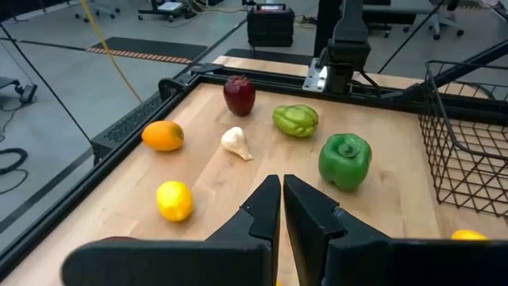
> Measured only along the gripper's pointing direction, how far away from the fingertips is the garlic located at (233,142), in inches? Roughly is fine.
14 inches more.
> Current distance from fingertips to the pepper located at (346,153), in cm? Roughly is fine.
Around 30 centimetres to the pepper located at (346,153).
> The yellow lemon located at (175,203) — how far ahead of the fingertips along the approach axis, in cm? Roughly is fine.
I'd say 22 centimetres.
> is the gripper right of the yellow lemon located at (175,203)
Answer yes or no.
yes
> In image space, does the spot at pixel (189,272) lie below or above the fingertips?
In the photo, the spot at pixel (189,272) is below the fingertips.
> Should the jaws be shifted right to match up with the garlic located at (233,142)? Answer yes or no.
no
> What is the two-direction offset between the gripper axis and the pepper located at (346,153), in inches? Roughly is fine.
Aligning the claw with the pepper located at (346,153) in the tool frame takes 5 inches to the right and 3 inches down.
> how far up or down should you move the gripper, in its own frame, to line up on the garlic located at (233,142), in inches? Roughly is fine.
The TCP, moving up or down in the gripper frame to center on the garlic located at (233,142), needs to go 4 inches down.
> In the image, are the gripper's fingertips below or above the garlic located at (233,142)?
The gripper's fingertips appear below the garlic located at (233,142) in the image.
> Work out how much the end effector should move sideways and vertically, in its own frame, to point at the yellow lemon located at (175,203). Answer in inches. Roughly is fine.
The gripper should go 5 inches to the left and 6 inches down.
